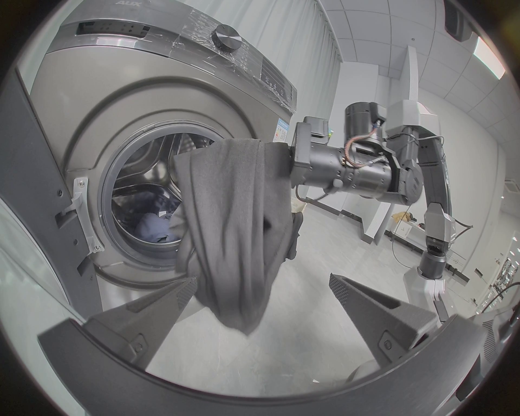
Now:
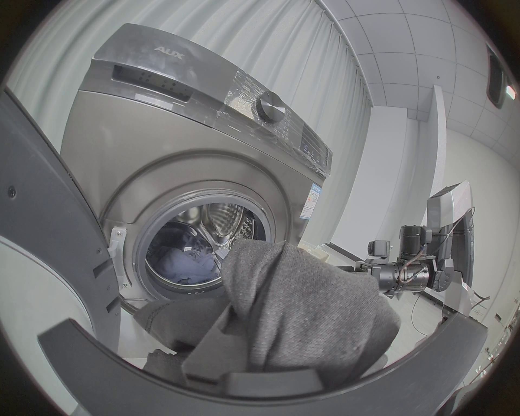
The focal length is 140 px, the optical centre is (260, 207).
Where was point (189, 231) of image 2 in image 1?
[161, 194]
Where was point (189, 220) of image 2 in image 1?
[159, 181]
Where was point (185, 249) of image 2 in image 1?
[160, 214]
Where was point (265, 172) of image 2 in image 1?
[226, 101]
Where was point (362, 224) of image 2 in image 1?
hidden
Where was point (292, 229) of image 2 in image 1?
hidden
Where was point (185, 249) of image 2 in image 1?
[160, 213]
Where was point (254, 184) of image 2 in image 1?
[216, 114]
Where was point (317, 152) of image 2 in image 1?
[280, 86]
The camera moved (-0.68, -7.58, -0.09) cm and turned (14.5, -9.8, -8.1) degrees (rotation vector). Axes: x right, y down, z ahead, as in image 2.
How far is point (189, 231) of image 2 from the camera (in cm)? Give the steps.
In image 1: (161, 194)
Lens distortion: too large to triangulate
Depth ≈ 54.8 cm
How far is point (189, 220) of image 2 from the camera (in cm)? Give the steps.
In image 1: (159, 181)
Lens distortion: too large to triangulate
Depth ≈ 50.7 cm
